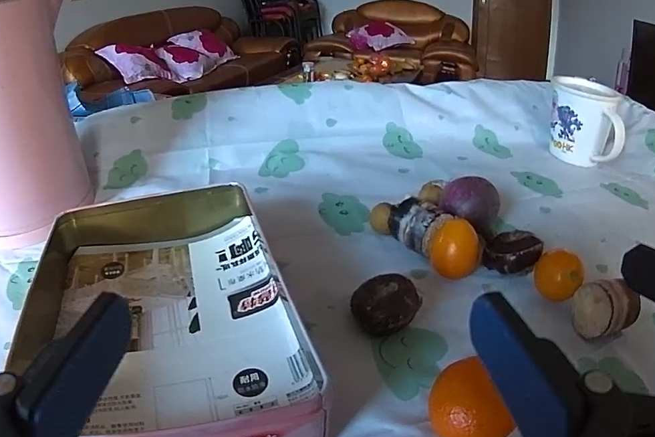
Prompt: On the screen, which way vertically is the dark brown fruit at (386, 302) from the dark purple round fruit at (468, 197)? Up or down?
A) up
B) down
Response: B

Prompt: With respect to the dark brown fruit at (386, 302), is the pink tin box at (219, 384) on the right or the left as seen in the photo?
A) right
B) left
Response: B

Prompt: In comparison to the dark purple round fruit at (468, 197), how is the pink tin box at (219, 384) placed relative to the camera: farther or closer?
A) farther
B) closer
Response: B

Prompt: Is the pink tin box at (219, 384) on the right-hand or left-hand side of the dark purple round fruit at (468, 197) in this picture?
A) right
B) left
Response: B

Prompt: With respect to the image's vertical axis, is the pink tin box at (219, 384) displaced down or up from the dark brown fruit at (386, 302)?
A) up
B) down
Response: B

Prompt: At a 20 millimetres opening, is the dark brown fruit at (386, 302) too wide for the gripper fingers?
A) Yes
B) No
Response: A

